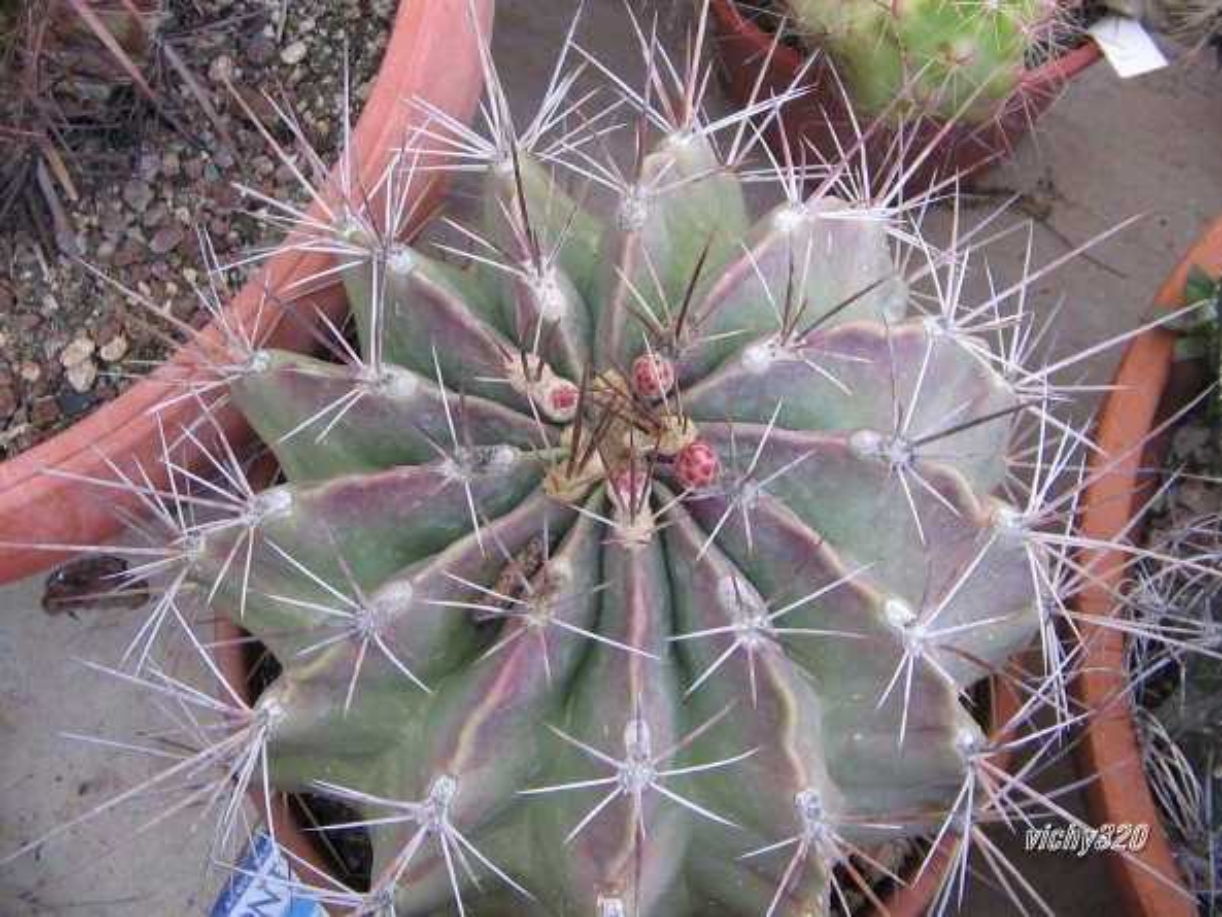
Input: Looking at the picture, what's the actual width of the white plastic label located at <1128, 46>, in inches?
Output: 0.5in
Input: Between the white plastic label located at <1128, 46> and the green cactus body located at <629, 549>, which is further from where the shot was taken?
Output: The white plastic label
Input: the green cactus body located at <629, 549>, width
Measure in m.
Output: 0.157m
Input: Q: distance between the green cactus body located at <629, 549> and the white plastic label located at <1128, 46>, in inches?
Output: 9.2in
